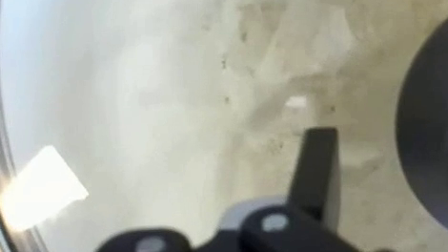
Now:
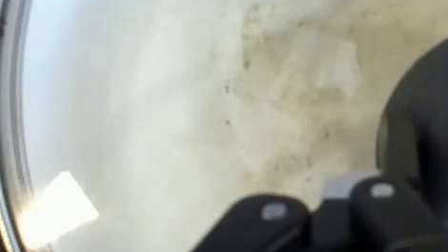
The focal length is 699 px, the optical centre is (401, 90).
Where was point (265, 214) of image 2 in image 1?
on the gripper
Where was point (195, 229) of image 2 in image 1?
[194, 211]
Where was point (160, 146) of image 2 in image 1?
[153, 125]
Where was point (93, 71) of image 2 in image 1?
[77, 47]
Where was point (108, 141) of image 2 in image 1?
[96, 122]
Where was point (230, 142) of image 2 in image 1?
[227, 119]
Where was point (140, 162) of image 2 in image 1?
[132, 143]
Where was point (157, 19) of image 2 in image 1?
out of view
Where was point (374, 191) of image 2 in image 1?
on the gripper
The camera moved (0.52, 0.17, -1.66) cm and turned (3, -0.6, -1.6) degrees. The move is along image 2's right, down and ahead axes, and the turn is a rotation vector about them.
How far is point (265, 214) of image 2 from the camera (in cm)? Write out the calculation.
Same point in image 1: it moves with the camera, so can't triangulate
Depth by eye ≈ 11.5 cm
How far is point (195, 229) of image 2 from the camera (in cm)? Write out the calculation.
Same point in image 1: (194, 211)
Lens distortion: small
Without the rotation = (194, 211) rotated by (-3, 0.6, 1.6) degrees = (196, 243)
Disparity in y = 243 − 229 = 14 px
Pixels from centre = 243 − 90 = 153 px
Depth = (focal length × move down − pixels from centre × move ahead) / disparity = (699 × 0.17 − 153 × (-1.66)) / 14 = (118.83 − (-253.98)) / 14 = 372.81 / 14 = 26.6 cm
